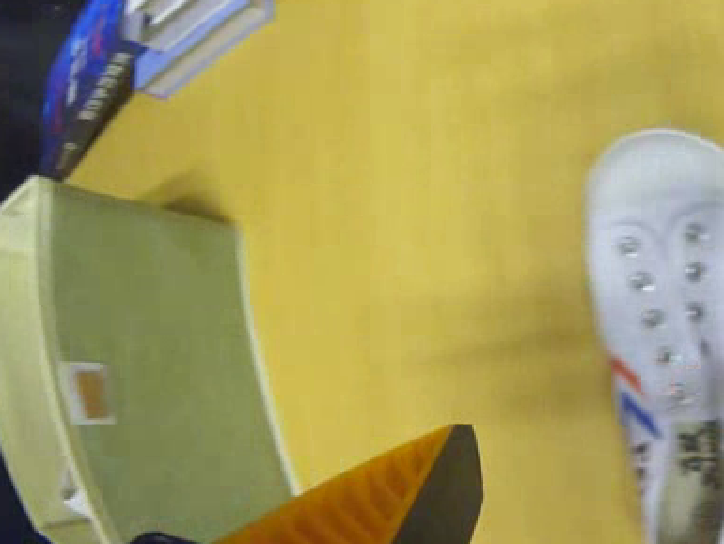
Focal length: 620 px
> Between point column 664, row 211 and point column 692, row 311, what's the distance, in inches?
around 1.9 in
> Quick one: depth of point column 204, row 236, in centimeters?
around 44.8 cm
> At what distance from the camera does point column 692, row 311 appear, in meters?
around 0.219 m
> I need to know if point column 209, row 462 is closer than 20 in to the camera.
yes
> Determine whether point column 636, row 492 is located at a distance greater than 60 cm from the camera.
no
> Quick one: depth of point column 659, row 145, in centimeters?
around 23.4 cm
